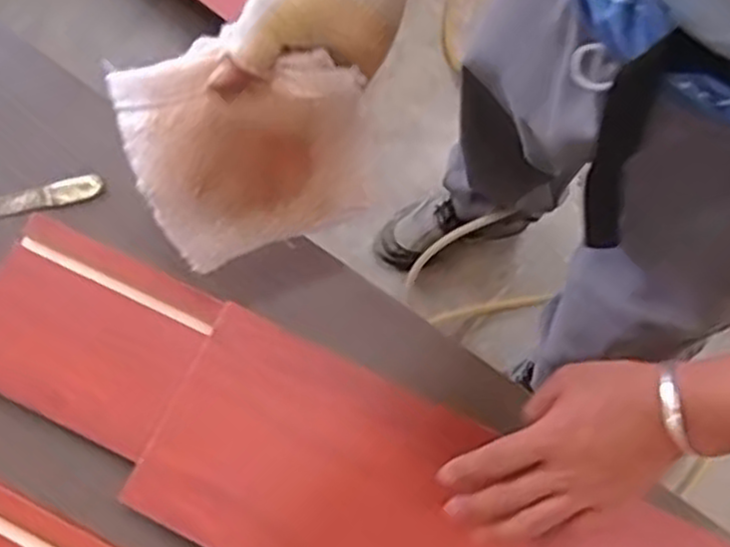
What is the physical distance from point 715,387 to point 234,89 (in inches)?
13.58

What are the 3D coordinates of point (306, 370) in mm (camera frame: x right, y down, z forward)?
(-43, 73, 586)

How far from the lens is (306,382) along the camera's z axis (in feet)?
1.91

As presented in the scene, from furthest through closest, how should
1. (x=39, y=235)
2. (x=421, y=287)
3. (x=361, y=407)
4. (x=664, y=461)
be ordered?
(x=421, y=287) > (x=39, y=235) > (x=361, y=407) > (x=664, y=461)

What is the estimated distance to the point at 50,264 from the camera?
2.089 feet

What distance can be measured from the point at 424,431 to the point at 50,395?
0.28m

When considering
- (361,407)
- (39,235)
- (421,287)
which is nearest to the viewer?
(361,407)

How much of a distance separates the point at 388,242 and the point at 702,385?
844mm

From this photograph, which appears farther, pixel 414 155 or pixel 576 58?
pixel 414 155

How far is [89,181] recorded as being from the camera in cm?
66.5

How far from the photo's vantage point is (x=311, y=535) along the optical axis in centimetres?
54.8

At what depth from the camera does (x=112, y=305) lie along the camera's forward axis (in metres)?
0.62

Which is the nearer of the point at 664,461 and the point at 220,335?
the point at 664,461

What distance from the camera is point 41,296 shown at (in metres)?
0.62

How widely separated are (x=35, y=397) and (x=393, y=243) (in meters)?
0.77

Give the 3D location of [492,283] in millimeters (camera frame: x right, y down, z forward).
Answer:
(197, 17, 1218)

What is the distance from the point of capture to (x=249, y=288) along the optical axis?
0.67 m

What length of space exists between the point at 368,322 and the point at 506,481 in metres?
0.20

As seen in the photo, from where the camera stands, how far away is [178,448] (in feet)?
1.88

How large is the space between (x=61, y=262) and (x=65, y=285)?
2.0cm

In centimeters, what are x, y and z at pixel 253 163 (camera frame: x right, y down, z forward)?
(-7.4, -7.2, 53.3)

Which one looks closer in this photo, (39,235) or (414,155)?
(39,235)

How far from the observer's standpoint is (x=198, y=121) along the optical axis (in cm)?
50.5
